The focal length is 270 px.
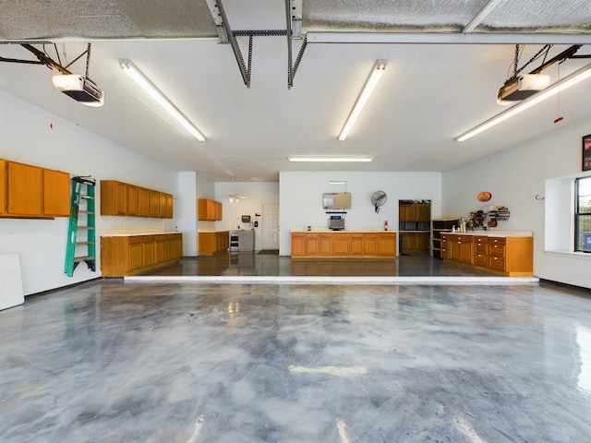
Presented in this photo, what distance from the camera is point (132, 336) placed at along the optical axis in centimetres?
301

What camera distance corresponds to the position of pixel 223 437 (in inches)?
62.1

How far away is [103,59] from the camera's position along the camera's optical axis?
125 inches

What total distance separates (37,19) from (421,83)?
4.15 meters

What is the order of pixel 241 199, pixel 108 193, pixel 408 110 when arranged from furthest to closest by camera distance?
pixel 241 199 > pixel 108 193 > pixel 408 110

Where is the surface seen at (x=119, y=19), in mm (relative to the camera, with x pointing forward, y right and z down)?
(2188, -1447, -1660)

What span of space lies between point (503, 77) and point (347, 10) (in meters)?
2.77

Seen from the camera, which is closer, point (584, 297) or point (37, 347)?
point (37, 347)

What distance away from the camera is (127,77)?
358cm

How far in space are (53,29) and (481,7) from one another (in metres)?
3.57

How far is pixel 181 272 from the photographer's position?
6.60 metres

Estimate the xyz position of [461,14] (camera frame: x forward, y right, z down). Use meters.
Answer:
(2.15, 1.34, -1.68)

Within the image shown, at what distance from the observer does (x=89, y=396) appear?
196cm

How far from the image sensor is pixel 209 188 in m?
11.5

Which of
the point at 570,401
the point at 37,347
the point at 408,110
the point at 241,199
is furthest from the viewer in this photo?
the point at 241,199

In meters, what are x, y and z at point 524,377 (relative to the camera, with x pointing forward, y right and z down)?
(2.20, 1.90, 1.30)

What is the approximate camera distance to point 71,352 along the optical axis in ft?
8.65

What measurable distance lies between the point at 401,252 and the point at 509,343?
869 cm

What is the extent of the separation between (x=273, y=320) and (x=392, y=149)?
548cm

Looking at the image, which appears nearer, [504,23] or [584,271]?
[504,23]

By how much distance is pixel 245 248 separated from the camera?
11938 millimetres

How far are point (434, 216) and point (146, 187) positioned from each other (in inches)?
383

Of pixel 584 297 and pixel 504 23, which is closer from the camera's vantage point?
pixel 504 23
